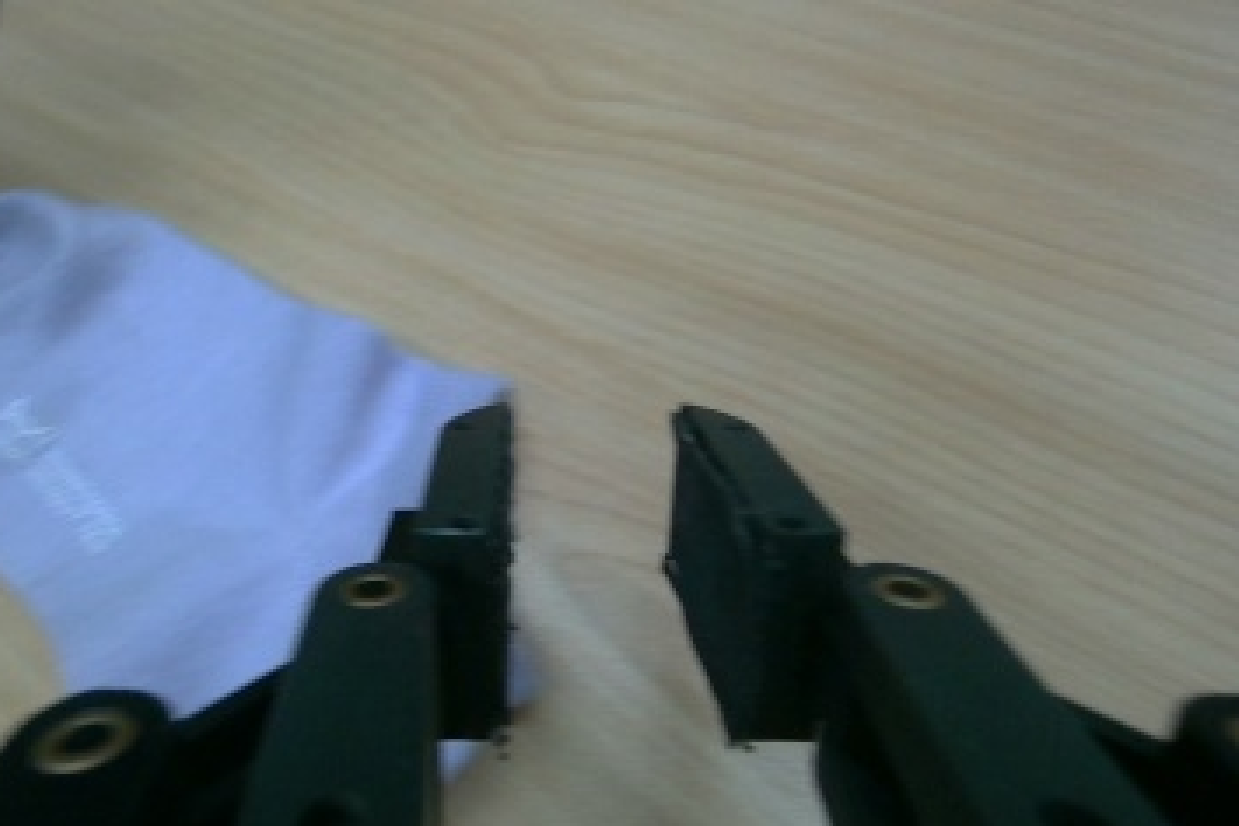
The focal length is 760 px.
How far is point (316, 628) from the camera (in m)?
0.07
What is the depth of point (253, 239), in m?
0.20
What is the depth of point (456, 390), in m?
0.16
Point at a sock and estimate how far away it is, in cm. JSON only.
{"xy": [159, 428], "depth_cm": 16.0}
